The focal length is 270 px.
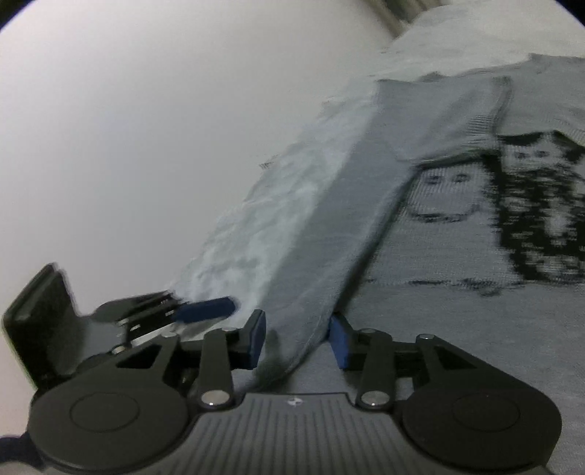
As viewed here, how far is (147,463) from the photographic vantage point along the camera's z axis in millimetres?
33

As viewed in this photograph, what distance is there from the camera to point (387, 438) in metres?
0.043

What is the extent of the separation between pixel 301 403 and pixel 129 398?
1.59 inches

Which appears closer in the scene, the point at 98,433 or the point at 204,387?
the point at 98,433

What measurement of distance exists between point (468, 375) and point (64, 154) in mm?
802

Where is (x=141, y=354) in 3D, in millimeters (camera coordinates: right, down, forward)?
(-49, 32, 76)

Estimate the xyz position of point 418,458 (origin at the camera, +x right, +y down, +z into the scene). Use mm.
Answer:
(23, 37, 37)

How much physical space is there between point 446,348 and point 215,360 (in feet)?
0.236

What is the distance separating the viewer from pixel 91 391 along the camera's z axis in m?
0.048

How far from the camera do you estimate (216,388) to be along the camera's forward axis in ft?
0.198

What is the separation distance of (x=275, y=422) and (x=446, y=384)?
4.3cm

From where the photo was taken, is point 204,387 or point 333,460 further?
point 204,387

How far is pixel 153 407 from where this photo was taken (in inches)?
1.93

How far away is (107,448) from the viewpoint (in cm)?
3.3

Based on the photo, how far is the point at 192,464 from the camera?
0.116ft

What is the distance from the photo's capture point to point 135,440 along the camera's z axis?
0.038 meters

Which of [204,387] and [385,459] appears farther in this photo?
[204,387]
